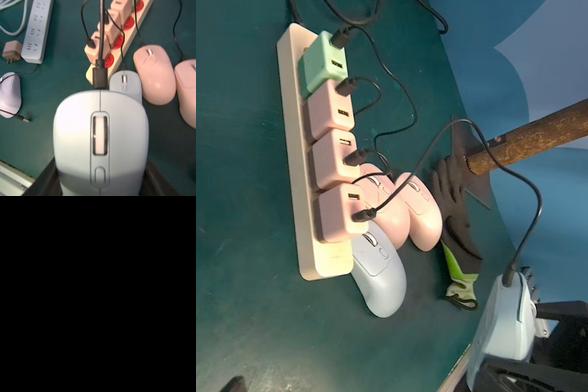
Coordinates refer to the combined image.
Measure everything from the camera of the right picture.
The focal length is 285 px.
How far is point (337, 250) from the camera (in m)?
0.269
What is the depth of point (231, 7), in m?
0.277
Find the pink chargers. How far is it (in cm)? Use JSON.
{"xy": [332, 160], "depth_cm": 23.3}
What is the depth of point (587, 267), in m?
0.589
